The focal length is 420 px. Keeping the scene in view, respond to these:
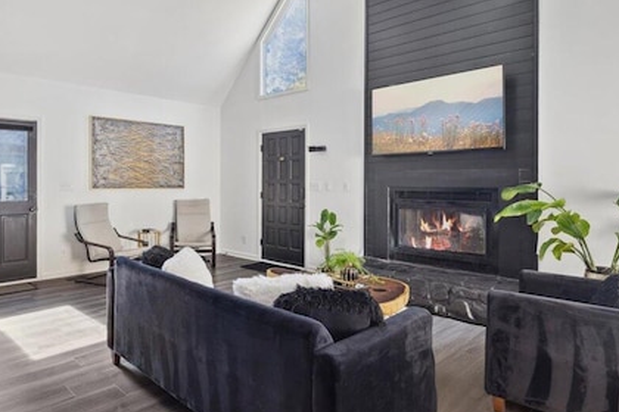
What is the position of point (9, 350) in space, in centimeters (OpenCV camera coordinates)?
(-232, 112, 306)

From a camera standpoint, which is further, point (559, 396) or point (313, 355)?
point (559, 396)

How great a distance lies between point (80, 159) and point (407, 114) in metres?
4.40

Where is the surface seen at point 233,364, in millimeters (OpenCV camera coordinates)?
(-363, 730, 1972)

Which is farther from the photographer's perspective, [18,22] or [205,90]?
[205,90]

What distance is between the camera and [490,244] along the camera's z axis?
15.7ft

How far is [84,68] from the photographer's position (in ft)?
17.4

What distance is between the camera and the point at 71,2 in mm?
4488

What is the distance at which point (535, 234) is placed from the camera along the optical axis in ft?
14.9

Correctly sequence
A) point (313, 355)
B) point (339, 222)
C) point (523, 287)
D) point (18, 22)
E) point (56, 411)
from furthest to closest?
1. point (339, 222)
2. point (18, 22)
3. point (523, 287)
4. point (56, 411)
5. point (313, 355)

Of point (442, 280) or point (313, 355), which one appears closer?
point (313, 355)

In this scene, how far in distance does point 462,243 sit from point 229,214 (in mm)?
3939

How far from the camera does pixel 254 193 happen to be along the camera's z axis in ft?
22.8

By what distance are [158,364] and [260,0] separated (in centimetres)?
542

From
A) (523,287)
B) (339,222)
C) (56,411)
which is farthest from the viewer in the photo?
(339,222)

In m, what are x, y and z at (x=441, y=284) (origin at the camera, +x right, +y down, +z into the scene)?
(1.31, 0.79, 4.55)

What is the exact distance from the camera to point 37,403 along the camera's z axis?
239 centimetres

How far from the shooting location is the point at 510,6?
4.54m

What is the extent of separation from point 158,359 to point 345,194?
3761 mm

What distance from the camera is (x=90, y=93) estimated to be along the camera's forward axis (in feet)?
18.4

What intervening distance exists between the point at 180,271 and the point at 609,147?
3897 millimetres

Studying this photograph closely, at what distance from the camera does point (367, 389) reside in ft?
5.78

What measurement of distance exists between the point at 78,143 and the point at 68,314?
2.63 m
